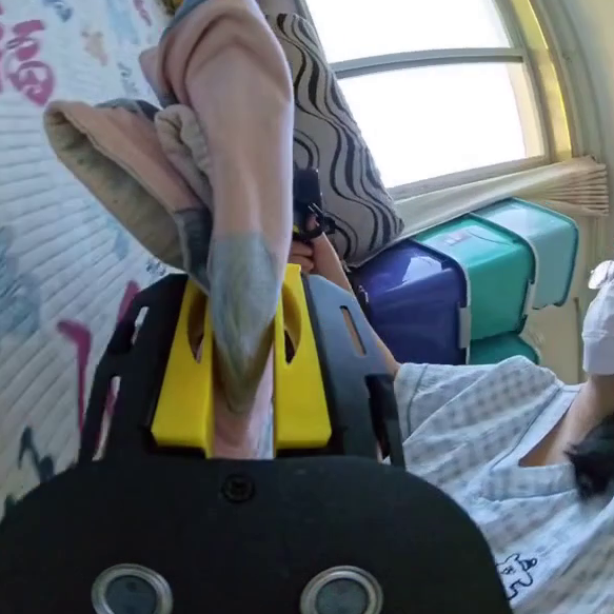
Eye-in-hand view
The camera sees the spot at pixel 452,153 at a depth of 146.9cm.
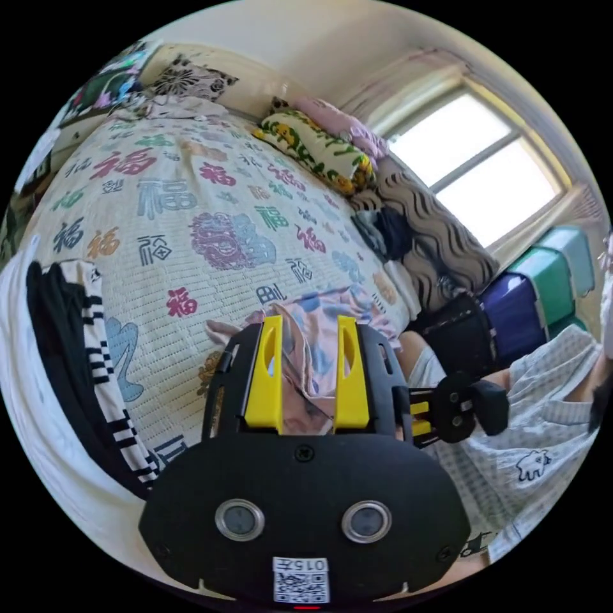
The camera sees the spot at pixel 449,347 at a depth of 73.9cm.
